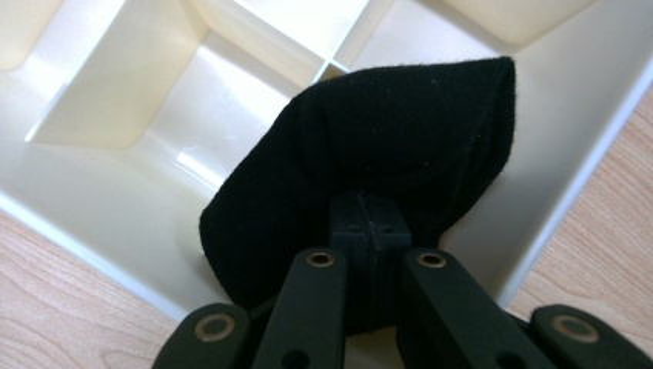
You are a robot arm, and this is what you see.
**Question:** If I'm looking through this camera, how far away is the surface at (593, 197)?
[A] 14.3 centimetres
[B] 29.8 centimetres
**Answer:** A

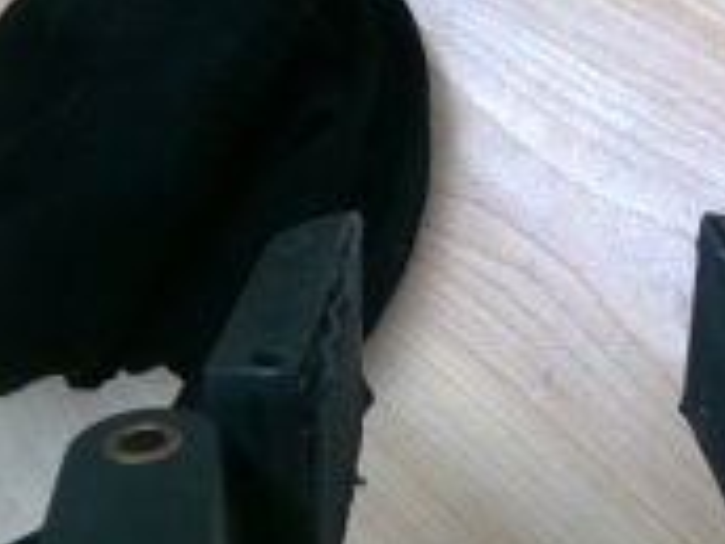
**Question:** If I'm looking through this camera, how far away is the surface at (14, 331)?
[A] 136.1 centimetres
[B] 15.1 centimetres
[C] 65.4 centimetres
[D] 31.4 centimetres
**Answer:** B

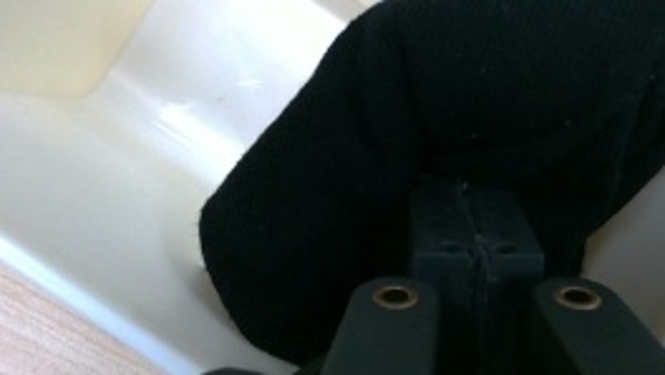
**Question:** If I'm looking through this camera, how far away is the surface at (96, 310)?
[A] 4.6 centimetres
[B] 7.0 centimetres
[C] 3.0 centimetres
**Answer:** B

